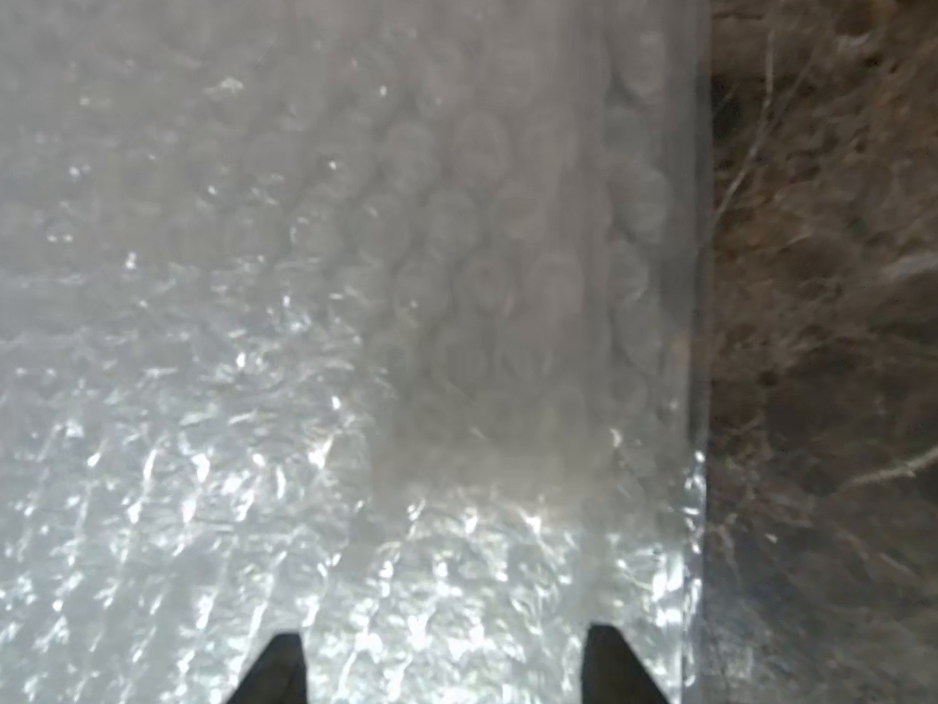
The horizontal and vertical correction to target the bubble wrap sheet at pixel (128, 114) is 54 millimetres left and 68 millimetres up.
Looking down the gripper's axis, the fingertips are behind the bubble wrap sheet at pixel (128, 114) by 45 millimetres.
